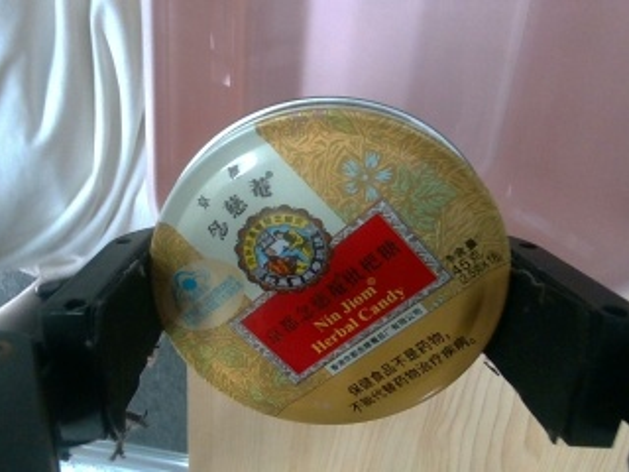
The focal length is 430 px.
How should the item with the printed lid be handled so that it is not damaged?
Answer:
It should be held firmly by its rim with only moderate force, so that the thin metal does not dent.
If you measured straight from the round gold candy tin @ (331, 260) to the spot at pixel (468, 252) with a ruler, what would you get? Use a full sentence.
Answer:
distance from the round gold candy tin @ (331, 260) to the spot at pixel (468, 252) is roughly 2.5 cm
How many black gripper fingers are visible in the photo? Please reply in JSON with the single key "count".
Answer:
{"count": 2}
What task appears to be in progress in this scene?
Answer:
The gripper appears to be grasping a round container in order to pick it up or move it.
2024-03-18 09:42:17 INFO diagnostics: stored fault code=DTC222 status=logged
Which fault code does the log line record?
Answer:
The log line records the fault code DTC222.
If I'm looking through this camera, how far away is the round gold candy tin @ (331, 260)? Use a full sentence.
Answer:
The camera sees the round gold candy tin @ (331, 260) at a depth of 8.0 cm.
